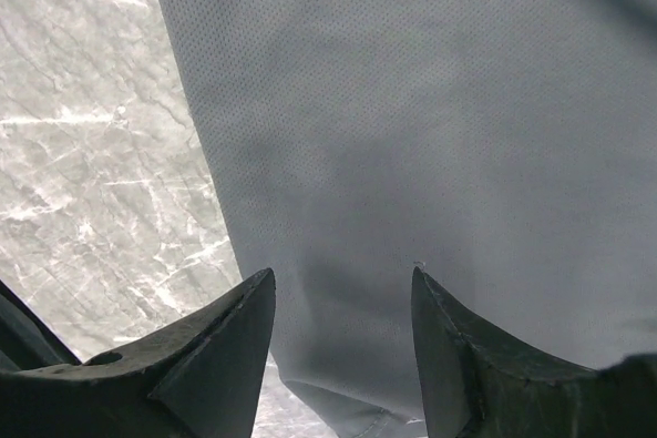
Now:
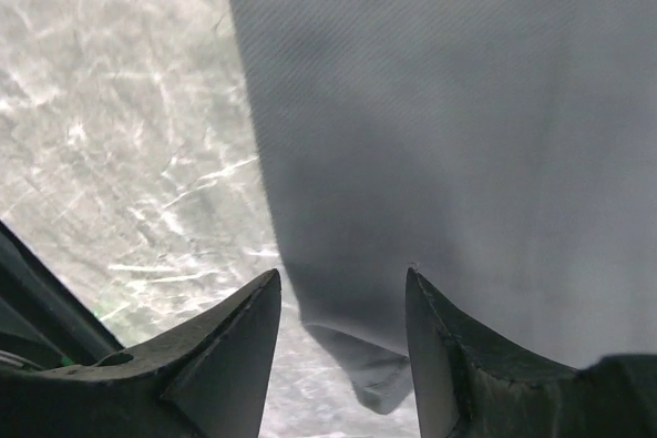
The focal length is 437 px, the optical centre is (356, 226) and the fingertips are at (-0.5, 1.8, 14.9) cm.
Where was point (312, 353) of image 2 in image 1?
[300, 409]
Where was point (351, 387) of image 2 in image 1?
out of view
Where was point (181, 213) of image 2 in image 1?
[172, 288]
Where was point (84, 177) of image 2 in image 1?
[92, 265]
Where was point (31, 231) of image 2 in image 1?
[50, 312]
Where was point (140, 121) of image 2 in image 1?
[134, 216]
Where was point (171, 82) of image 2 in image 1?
[157, 185]
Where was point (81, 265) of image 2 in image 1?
[91, 339]
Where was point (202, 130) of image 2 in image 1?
[184, 219]
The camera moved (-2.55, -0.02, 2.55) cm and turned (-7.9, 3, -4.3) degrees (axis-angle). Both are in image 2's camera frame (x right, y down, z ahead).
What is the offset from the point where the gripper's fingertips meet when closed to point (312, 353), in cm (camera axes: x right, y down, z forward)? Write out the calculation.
Match in image 1: (300, 409)
Lens distortion: small
Without the rotation = (300, 409) rotated by (7.9, -3, 4.3) degrees = (269, 338)
Shift in x = 269 − 312 = -43 px
Pixels from centre = 269 − 356 = -87 px
Depth = (focal length × move right − pixels from centre × move ahead) / shift = (437 × (-2.55) − (-87) × 2.55) / (-43) = (-1114.35 − (-221.85)) / (-43) = -892.5 / (-43) = 20.8 cm
Right of the camera = (x − centre x) × depth / focal length = (312 − 356) × 20.8 / 437 = -2.1 cm
Down from the camera = (y − centre y) × depth / focal length = (353 − 226) × 20.8 / 437 = 6.0 cm
From the fingertips = (right, down, depth) − fingertips = (-2.1, 6.0, 20.8) − (-0.5, 1.8, 14.9) = (-1.6, 4.2, 5.9) cm
Between the fingers? no
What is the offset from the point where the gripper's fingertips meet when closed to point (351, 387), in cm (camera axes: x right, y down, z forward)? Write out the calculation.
Match in image 1: out of view, so can't triangulate
Depth ≈ 21.6 cm
Right of the camera = (x − centre x) × depth / focal length = (351 − 356) × 21.6 / 437 = -0.2 cm
Down from the camera = (y − centre y) × depth / focal length = (387 − 226) × 21.6 / 437 = 8.0 cm
From the fingertips = (right, down, depth) − fingertips = (-0.2, 8.0, 21.6) − (-0.5, 1.8, 14.9) = (0.3, 6.2, 6.7) cm
Between the fingers? no
